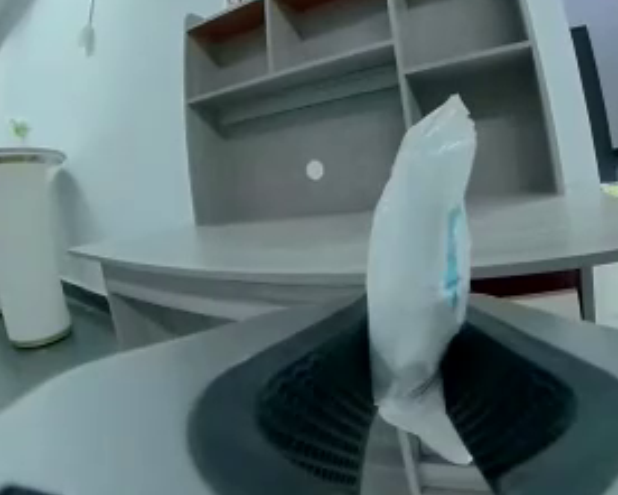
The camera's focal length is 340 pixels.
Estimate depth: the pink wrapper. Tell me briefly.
This photo doesn't show any pink wrapper.
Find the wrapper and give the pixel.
(422, 249)
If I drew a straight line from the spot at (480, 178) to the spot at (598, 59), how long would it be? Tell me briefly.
Measured in 3D, the distance from the spot at (480, 178) to the spot at (598, 59) is 376.4 centimetres.
